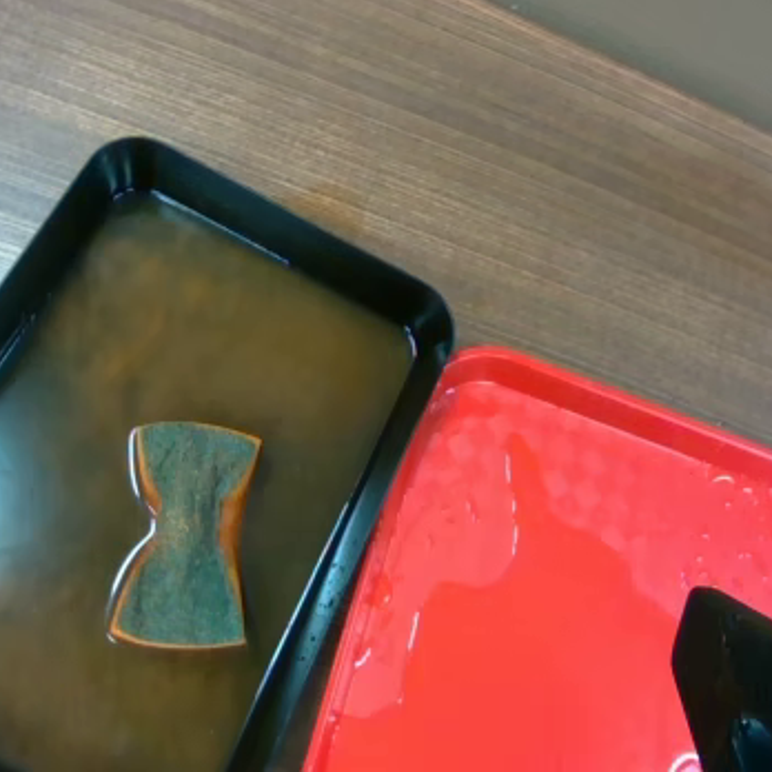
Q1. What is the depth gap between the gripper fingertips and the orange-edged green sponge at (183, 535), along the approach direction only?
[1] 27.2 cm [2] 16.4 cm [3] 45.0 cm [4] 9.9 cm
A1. [2]

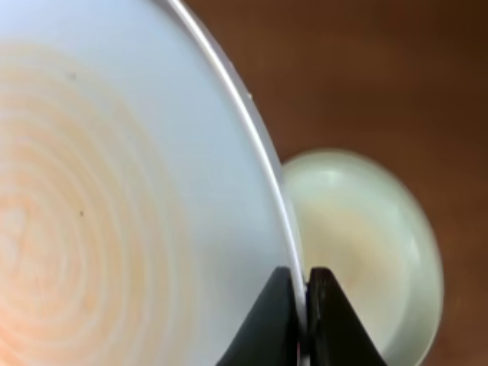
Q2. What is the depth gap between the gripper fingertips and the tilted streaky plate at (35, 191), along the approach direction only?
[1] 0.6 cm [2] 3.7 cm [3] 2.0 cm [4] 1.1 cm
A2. [2]

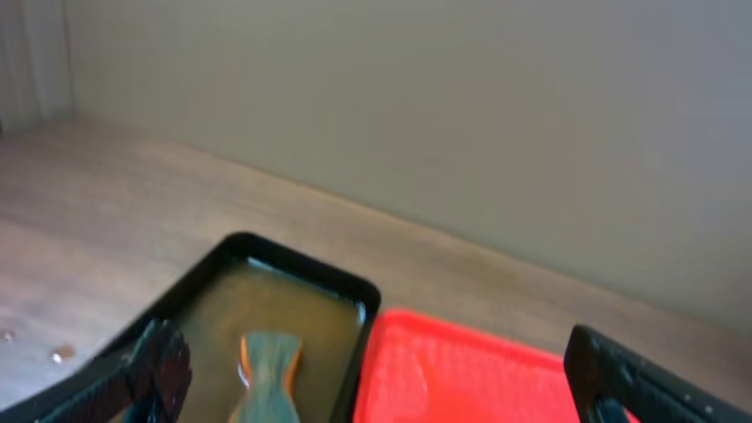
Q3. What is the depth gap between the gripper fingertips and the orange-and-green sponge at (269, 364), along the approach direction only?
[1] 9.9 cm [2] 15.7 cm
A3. [2]

